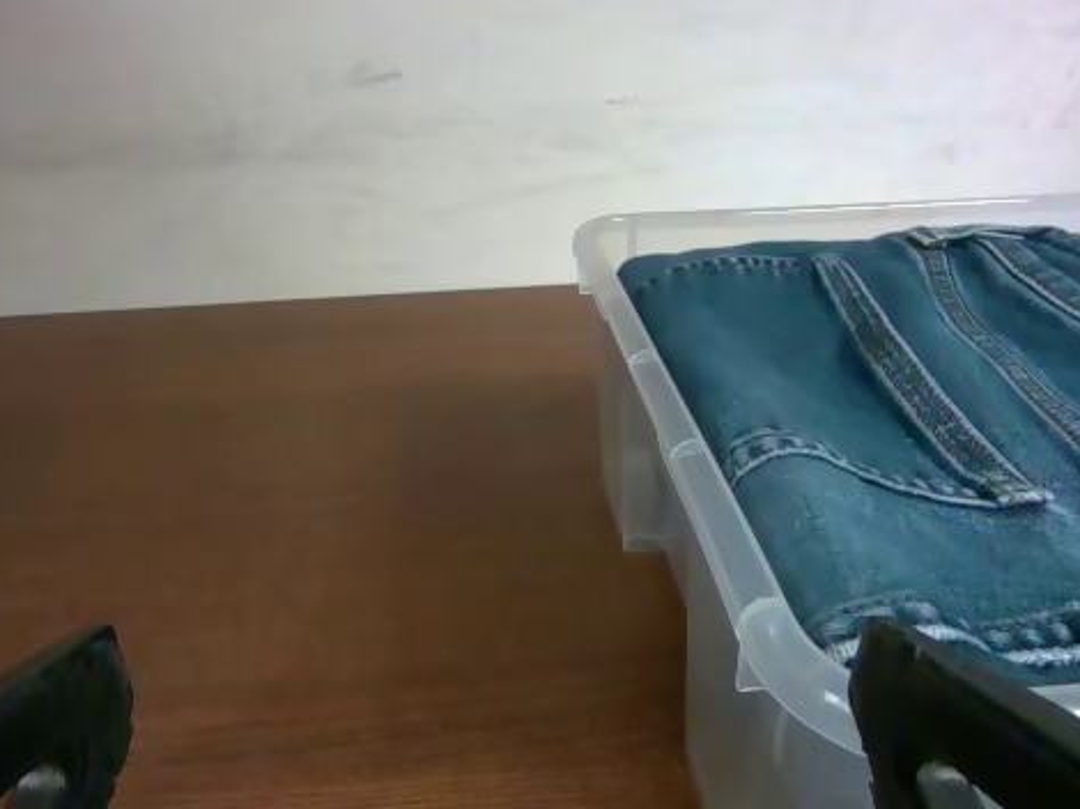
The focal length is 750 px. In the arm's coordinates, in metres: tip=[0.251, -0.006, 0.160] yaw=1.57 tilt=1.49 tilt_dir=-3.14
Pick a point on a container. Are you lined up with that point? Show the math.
Container: pixel (747, 628)
Spot straight below the gripper: below the picture
Error right in the picture ≈ 0.051 m
Error up in the picture ≈ 0.041 m
Picture right, in the arm's axes = (cos(yaw), sin(yaw)) = (cos(1.57), sin(1.57)) = (0.001, 1.000)
Picture up, in the arm's axes = (-sin(yaw), cos(yaw)) = (-1.000, 0.001)
Move = error right · picture right + error up · picture up = 0.051 · (0.001, 1.000) + 0.041 · (-1.000, 0.001) = (-0.041, 0.051) m
Goal = tip + move = (0.251, -0.006) + (-0.041, 0.051) = (0.210, 0.045) m
Length of the move = √((-0.041)² + 0.051²) = 0.065 m
Lined up (within 0.02 m)? 0.065 ≥ 0.02, so no
